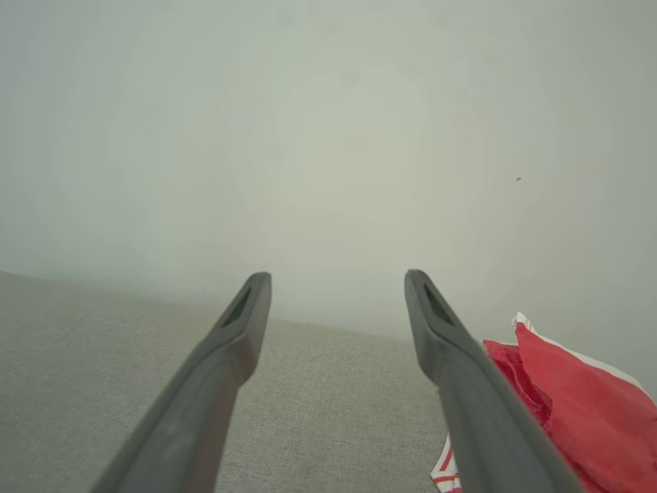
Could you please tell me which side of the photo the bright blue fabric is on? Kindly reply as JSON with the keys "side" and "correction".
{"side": "right", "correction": "The bright fabric is red with some white, not blue."}
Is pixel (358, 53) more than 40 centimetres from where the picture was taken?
Yep
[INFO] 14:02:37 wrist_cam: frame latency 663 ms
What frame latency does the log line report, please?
663 ms
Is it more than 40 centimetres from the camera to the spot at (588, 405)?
Nope
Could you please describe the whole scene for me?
Two grey gripper fingers reach in from the bottom of the view, over a plain grey, fabric-like surface. A crumpled piece of red and white cloth lies in the lower right corner, and a pale, mostly bare wall fills the background.
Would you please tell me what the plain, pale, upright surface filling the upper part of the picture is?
It appears to be a wall.
